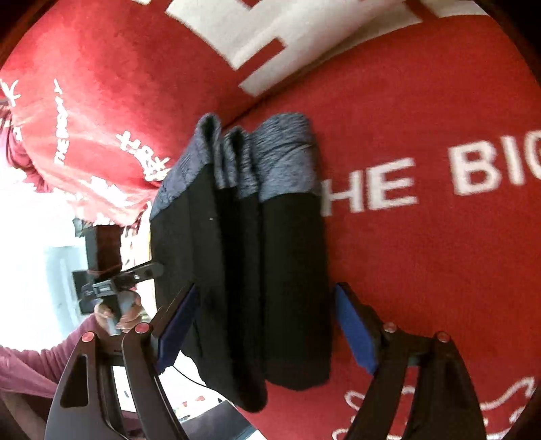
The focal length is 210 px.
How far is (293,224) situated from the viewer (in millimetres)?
119

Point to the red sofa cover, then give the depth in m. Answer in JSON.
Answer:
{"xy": [423, 135], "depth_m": 0.083}

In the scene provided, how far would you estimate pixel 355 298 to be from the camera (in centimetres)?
9.3

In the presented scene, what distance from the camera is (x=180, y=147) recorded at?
0.864 ft

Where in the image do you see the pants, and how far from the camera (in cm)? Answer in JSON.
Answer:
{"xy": [257, 271], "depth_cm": 12.8}

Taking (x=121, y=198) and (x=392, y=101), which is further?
(x=121, y=198)

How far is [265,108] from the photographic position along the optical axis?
18.3 cm

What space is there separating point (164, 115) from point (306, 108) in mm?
171

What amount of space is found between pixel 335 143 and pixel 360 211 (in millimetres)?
51

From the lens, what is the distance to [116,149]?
1.053 feet

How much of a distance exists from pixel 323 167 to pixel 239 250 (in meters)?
0.082

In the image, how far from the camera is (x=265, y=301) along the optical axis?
4.93 inches

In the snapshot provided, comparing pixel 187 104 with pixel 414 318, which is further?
pixel 187 104

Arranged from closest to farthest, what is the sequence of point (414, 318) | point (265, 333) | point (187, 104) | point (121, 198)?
point (414, 318), point (265, 333), point (187, 104), point (121, 198)

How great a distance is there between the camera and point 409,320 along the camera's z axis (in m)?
0.087

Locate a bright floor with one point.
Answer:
(34, 237)

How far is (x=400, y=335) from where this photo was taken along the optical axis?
0.064m

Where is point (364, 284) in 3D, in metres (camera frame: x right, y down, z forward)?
(0.060, 0.034, 0.112)

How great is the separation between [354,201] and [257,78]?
0.437ft

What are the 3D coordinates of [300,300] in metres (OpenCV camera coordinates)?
(0.020, 0.041, 0.111)
